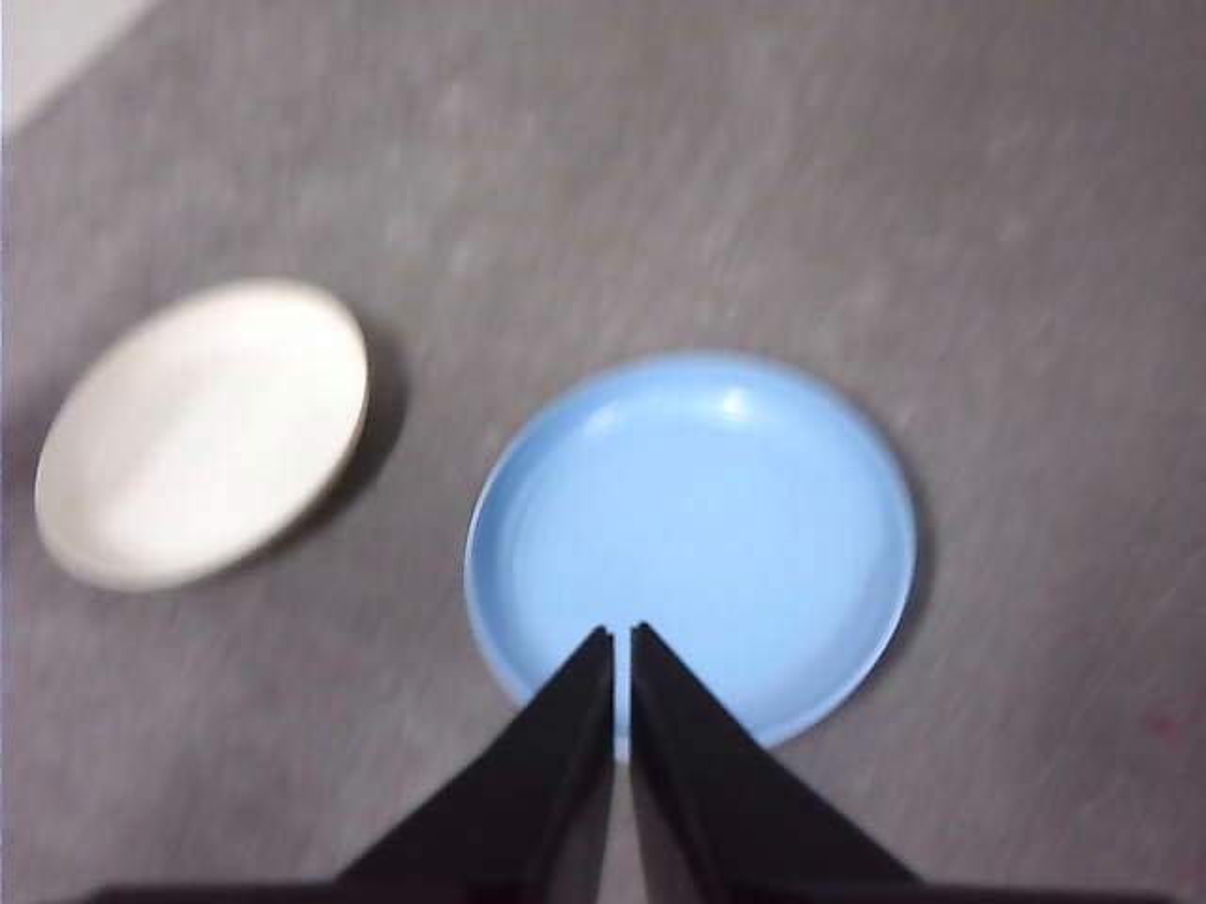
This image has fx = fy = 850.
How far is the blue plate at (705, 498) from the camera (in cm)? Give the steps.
True size ~ 20.1 cm
Edge pixels: (466, 566), (914, 537)
Size in pixels = sqrt((914 - 466)**2 + (566 - 537)**2) = 449 px
Distance = focal length * true size / size in pixels = 850 * 20.1 / 449 = 38.1 cm
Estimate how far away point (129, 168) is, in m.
0.677
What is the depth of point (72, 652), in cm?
44.8
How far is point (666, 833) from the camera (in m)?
0.092
